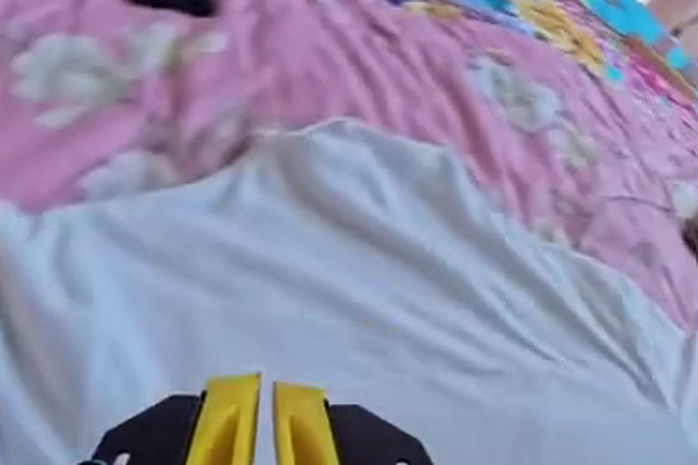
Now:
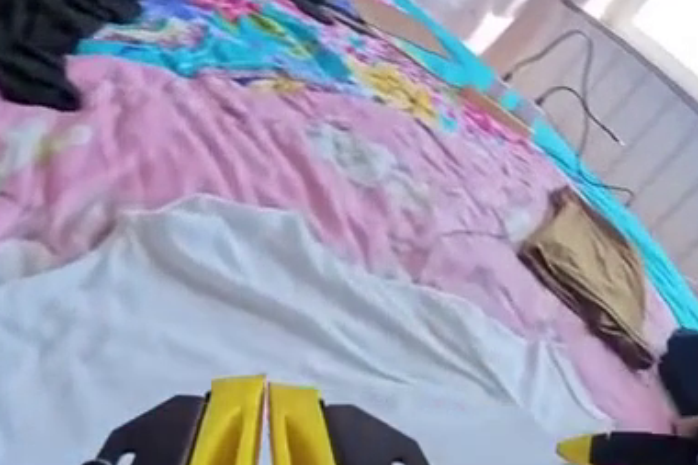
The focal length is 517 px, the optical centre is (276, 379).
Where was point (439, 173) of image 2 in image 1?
[606, 128]
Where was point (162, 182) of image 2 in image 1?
[304, 102]
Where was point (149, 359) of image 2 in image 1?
[281, 297]
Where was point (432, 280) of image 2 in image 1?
[593, 248]
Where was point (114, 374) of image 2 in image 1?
[241, 308]
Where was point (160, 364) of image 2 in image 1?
[293, 305]
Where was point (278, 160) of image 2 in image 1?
[432, 90]
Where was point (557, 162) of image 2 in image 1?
out of view
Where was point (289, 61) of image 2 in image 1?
out of view
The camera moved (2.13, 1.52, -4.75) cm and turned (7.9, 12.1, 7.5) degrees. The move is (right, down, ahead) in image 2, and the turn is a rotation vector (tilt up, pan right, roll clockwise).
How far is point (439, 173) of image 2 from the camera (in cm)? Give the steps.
In image 1: (606, 128)
Lens distortion: too large to triangulate
Estimated depth ≈ 77.4 cm
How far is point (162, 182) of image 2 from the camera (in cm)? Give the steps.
In image 1: (304, 102)
Lens distortion: too large to triangulate
Estimated depth ≈ 50.4 cm
